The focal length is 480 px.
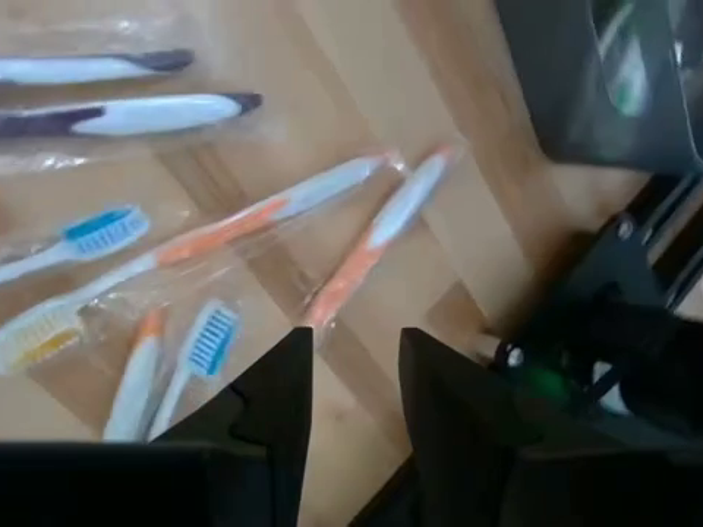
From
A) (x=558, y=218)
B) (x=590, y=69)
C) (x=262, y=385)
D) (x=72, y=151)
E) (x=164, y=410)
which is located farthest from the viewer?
(x=558, y=218)

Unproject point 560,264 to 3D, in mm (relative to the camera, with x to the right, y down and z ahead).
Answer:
(128, 0, 304)

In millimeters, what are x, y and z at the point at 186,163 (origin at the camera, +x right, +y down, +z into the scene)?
(-66, -40, 185)

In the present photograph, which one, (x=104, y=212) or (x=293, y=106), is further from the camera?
(x=293, y=106)

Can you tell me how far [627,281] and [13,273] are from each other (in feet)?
1.04

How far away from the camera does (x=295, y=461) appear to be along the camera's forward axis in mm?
78

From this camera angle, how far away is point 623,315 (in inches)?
10.52

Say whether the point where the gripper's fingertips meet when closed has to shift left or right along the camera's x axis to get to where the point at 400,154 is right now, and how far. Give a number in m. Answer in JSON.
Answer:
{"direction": "right", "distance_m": 0.022}

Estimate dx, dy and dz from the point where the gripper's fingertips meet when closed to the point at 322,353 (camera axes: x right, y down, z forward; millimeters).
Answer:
(-15, 24, 117)

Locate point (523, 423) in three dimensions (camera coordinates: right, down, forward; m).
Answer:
(0.023, 0.022, 0.066)

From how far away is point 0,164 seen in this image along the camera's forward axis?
0.15 meters

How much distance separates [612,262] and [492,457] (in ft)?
0.86

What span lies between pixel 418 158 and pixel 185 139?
11.5cm

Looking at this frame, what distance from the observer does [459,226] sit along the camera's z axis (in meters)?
0.26

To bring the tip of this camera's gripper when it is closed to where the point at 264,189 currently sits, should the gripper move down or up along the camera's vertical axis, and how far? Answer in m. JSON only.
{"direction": "up", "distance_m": 0.051}

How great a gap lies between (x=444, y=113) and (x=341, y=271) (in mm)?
97

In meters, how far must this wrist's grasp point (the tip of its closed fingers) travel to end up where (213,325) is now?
0.10

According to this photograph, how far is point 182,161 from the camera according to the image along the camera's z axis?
0.18 meters

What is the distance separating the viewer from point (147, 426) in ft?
0.61

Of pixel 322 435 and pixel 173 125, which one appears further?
pixel 322 435

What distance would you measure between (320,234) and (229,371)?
0.07 metres

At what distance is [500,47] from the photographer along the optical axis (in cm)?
26.0

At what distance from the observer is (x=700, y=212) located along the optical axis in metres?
0.34

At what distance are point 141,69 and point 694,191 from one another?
347 millimetres

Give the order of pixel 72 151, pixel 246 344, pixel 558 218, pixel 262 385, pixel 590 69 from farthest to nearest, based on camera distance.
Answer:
pixel 558 218
pixel 590 69
pixel 246 344
pixel 72 151
pixel 262 385

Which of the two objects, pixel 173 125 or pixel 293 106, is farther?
pixel 293 106

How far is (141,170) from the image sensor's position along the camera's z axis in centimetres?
17.7
